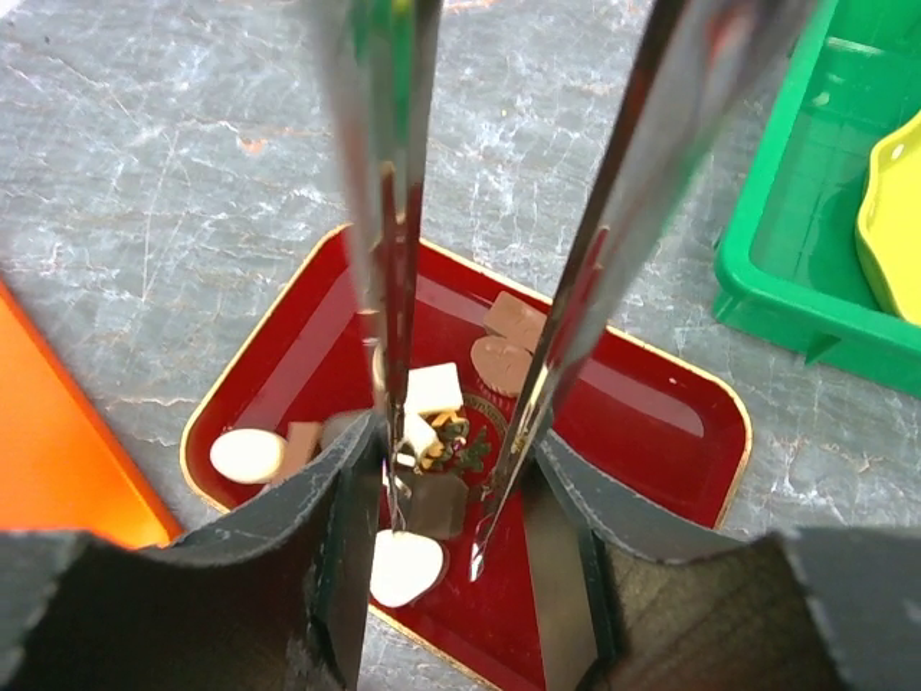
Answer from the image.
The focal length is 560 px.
Operator: To slide the yellow plate at column 890, row 209 away from the centre of the photo, which side of it should I push, right or left?
Robot: left
Operator: If I poke the yellow plate at column 890, row 209 on its left side, will it slide toward the centre of the photo?
Robot: no
